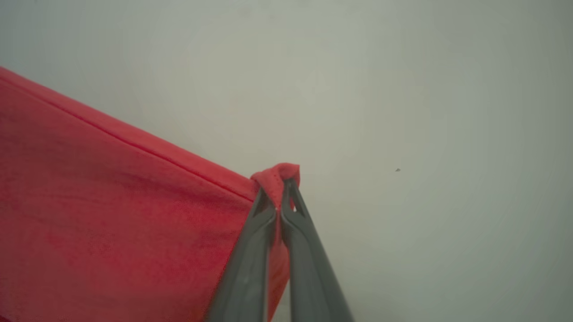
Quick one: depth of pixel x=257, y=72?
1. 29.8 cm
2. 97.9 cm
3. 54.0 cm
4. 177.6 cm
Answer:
1.
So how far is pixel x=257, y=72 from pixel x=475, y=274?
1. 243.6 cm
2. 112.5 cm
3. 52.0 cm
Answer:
3.
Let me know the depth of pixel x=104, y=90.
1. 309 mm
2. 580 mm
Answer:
1.
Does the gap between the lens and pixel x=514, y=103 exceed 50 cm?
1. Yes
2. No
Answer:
2.
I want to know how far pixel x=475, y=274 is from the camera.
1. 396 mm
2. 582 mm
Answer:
1.
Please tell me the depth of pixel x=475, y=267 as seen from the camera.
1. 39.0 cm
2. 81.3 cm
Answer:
1.
